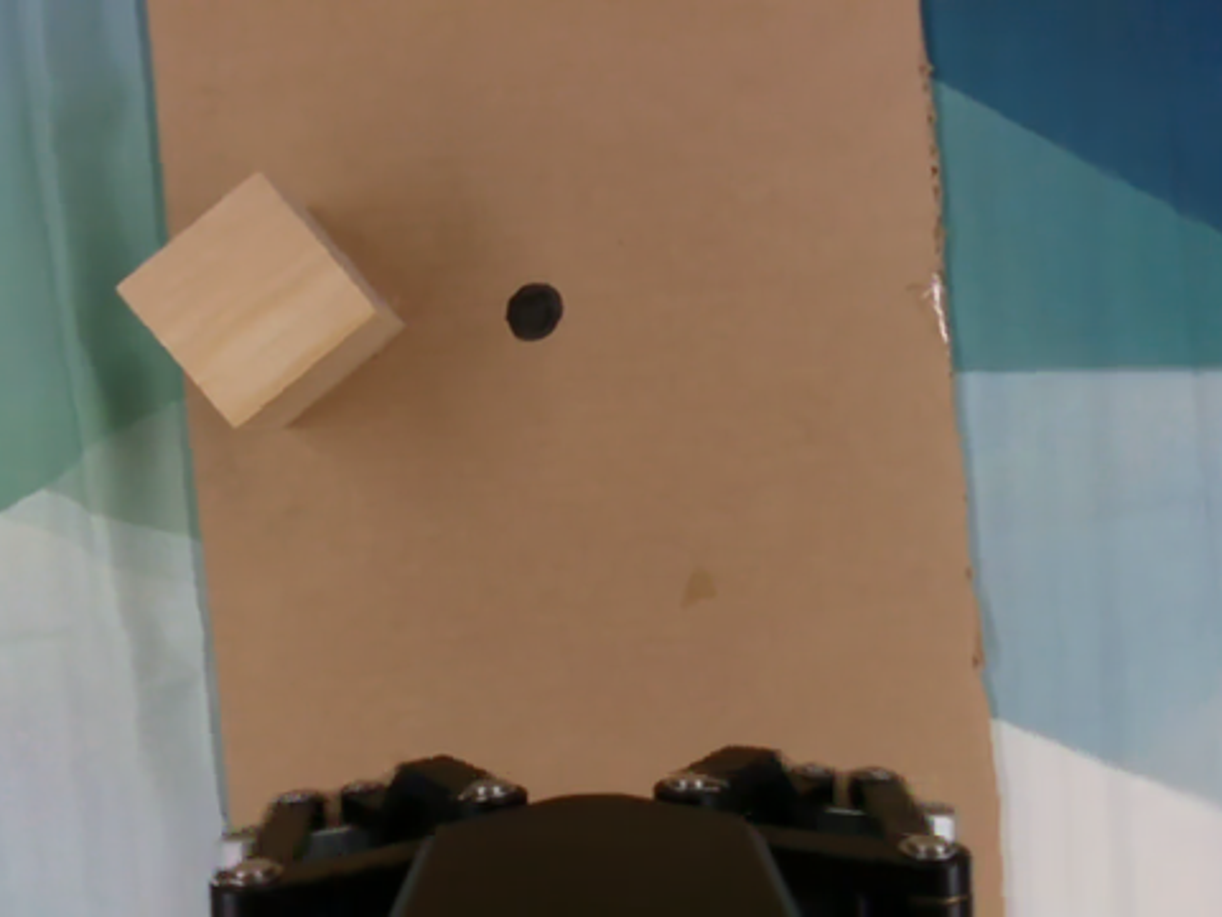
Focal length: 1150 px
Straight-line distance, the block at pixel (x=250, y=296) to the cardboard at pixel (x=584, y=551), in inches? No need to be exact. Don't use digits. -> Six inches.
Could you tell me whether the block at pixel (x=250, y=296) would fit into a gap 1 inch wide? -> No.
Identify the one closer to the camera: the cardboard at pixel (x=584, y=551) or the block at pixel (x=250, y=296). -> The block.
